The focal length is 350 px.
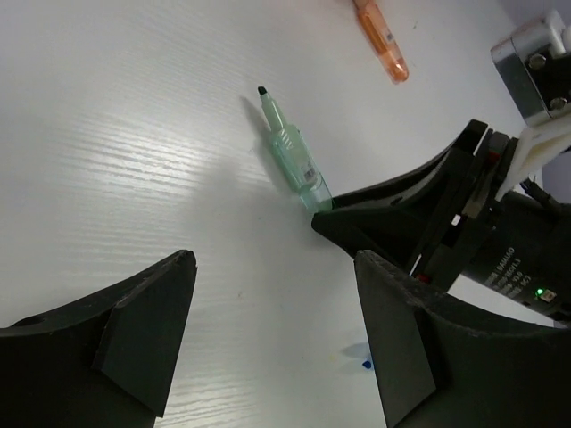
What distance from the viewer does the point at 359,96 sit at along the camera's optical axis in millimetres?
326

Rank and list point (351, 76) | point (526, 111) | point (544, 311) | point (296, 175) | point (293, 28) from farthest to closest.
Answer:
1. point (351, 76)
2. point (293, 28)
3. point (296, 175)
4. point (544, 311)
5. point (526, 111)

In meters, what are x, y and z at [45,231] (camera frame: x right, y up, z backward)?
(-0.113, -0.006, -0.162)

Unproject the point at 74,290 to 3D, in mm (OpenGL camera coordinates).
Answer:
(-103, -34, -167)

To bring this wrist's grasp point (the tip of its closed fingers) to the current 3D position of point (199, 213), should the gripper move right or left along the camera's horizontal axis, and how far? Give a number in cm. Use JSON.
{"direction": "left", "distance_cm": 4.8}

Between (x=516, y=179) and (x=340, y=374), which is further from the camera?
(x=340, y=374)

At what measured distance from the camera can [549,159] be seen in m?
0.149

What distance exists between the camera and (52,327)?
6.8 centimetres

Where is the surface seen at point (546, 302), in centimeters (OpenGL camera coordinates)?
(13.3, -4.3, -17.8)

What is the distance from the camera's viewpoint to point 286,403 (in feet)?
0.783

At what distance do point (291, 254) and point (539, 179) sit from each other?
0.634 meters

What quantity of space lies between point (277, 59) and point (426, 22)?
0.897ft

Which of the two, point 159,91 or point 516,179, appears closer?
point 516,179

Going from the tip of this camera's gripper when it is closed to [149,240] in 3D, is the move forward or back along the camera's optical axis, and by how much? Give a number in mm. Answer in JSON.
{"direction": "forward", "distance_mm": 42}

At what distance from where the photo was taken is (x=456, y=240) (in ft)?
0.602

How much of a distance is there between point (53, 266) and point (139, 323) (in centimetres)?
9.6

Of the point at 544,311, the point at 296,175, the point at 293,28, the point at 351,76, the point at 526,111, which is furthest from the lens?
the point at 351,76

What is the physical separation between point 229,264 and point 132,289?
0.124 m

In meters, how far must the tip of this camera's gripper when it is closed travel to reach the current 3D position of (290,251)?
0.105

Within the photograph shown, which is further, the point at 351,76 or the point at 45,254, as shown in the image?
the point at 351,76

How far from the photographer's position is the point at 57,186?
0.546 ft

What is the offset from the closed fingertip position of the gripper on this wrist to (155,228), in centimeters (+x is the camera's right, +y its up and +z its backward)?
(-6.8, 1.1, -4.5)

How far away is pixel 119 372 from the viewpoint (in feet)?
0.280

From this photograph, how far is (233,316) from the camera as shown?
0.220m

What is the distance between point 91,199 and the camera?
0.175 metres

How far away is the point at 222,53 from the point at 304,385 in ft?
0.783

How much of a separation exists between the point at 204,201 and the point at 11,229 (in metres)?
0.096
